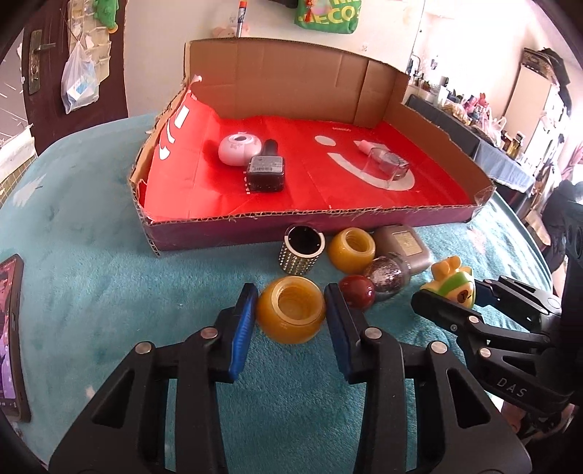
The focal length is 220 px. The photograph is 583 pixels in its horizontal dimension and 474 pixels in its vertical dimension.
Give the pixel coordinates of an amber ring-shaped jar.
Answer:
(290, 309)

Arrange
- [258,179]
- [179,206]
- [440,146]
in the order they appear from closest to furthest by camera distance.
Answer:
[179,206] → [258,179] → [440,146]

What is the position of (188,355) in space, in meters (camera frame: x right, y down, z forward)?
(-0.034, 0.042, 0.063)

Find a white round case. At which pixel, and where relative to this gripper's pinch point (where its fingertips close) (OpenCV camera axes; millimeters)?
(239, 148), offset (-50, -119, 79)

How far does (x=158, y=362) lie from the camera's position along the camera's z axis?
0.062m

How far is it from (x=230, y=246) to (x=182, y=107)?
0.199 m

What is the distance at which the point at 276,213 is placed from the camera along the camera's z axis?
132mm

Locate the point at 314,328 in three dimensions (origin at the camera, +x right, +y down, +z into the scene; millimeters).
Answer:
(12, 47, 103)

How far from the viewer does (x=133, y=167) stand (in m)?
0.108

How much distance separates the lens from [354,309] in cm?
9.4

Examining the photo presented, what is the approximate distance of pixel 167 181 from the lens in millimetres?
157

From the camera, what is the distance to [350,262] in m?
0.156

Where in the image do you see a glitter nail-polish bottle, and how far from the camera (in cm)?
[388, 279], 13.6 cm

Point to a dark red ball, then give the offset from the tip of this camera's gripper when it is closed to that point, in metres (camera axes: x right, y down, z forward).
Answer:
[357,291], offset (0.042, 0.001, 0.000)

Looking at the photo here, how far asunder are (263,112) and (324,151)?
133 mm

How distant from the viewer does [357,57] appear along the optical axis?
0.903ft

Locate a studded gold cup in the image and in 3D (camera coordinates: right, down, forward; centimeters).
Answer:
[301,252], at (0.8, 1.2, 13.9)

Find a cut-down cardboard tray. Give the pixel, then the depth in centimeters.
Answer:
(255, 228), 14.3 centimeters

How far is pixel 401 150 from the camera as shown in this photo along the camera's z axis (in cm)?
33.2

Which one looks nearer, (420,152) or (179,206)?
(179,206)

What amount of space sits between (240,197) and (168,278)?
0.308ft

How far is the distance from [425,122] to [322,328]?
34.1 centimetres

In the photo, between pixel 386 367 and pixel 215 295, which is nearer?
pixel 386 367
